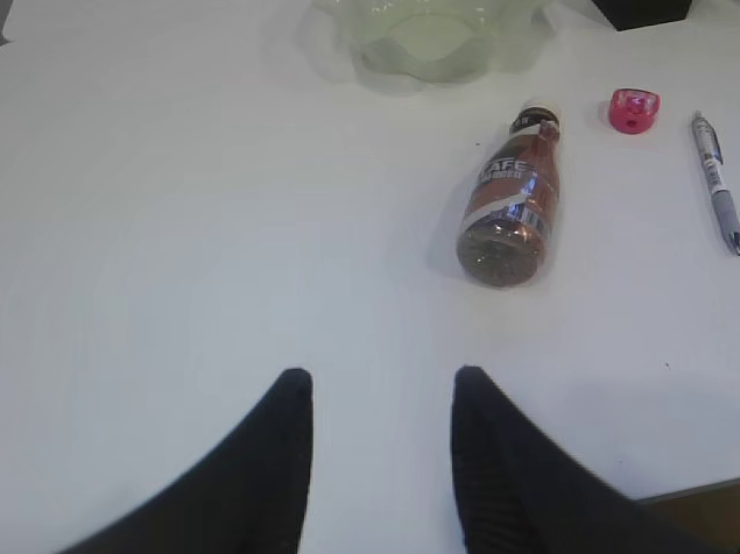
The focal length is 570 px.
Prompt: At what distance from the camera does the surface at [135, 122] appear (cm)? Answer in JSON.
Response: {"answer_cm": 53.7}

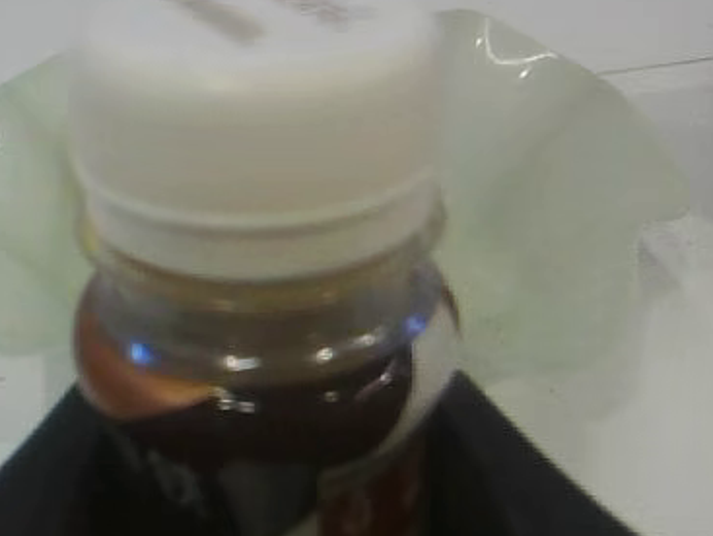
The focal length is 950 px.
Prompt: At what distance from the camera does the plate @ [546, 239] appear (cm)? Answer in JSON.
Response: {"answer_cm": 30.3}

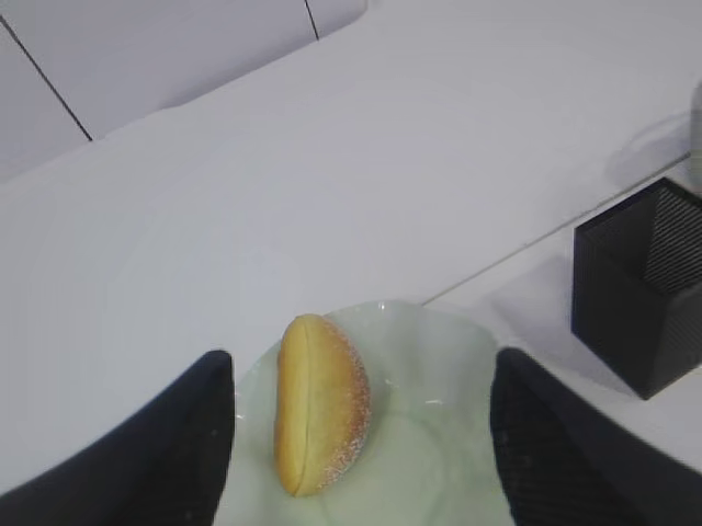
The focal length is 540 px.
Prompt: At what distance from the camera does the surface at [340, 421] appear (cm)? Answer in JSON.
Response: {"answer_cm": 34.6}

